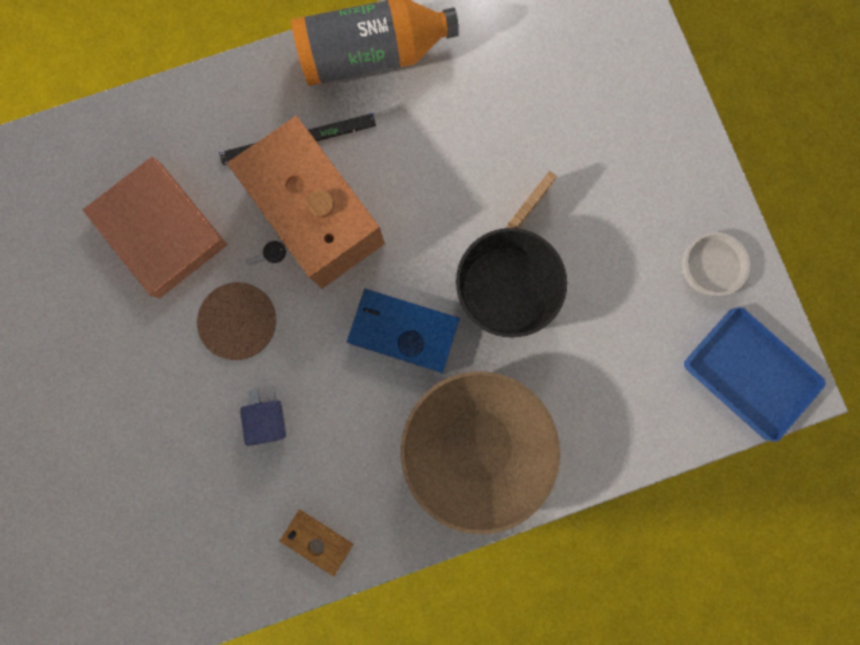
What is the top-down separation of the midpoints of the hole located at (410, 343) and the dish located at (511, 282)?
about 0.125 meters
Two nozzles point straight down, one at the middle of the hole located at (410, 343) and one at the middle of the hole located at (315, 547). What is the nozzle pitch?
about 0.240 meters
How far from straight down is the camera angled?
about 7°
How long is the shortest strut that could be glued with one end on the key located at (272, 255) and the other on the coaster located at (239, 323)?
about 0.021 meters
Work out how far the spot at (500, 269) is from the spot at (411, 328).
about 0.124 meters
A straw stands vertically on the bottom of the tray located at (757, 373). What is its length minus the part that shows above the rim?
about 0.010 meters
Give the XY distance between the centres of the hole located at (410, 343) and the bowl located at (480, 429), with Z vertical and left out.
about 0.134 meters
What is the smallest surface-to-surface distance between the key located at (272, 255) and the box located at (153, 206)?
about 0.028 meters
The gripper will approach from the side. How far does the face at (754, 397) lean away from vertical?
about 90°
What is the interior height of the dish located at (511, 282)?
about 0.045 meters
